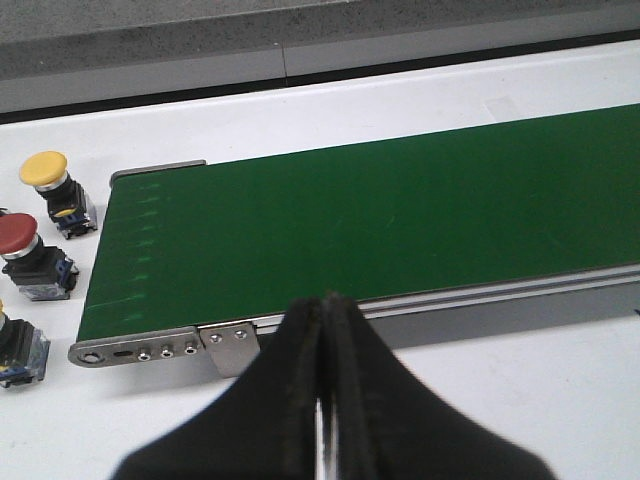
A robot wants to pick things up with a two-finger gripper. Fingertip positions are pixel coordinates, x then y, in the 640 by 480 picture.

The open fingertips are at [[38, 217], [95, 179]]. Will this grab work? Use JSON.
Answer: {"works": true}

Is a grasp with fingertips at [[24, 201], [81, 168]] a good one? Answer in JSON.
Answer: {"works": true}

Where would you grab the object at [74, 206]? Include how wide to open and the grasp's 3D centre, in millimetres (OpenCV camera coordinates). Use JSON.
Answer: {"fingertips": [[24, 209], [92, 174]], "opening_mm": 60, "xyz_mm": [-226, -23, 427]}

